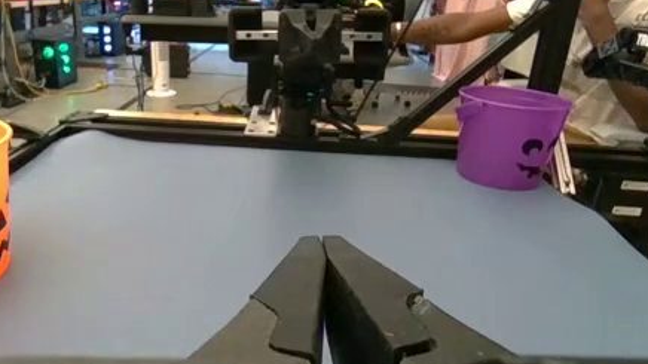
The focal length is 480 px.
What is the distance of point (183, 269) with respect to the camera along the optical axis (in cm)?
41.9

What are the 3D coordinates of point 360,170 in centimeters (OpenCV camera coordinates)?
(5.1, -1.7, 70.5)

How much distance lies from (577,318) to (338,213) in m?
0.254

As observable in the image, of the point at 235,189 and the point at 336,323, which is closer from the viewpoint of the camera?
the point at 336,323

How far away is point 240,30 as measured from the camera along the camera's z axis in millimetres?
566

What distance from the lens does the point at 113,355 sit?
0.314 meters

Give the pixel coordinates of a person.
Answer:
(632, 0)

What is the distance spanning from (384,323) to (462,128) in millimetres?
665

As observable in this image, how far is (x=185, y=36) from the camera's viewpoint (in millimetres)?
1374

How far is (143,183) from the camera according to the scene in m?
0.589

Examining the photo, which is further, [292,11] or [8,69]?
[8,69]

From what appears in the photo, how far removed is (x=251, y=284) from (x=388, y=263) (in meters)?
0.134

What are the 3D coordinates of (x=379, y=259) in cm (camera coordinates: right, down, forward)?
(5.2, 7.4, 46.8)

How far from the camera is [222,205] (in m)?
0.549

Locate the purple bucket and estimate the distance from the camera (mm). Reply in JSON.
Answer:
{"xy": [513, 134], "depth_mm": 647}

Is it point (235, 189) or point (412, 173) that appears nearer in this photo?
point (235, 189)

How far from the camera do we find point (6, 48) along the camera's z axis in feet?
14.396

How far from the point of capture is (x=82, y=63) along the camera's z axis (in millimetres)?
5366

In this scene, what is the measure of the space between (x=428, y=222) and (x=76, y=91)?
15.742 ft
